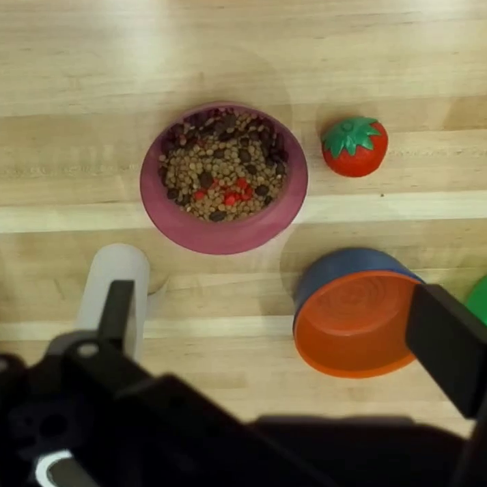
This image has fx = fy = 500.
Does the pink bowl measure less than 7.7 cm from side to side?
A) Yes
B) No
B
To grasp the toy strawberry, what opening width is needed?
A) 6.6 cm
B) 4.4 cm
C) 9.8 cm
B
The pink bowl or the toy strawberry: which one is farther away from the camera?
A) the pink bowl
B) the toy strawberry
A
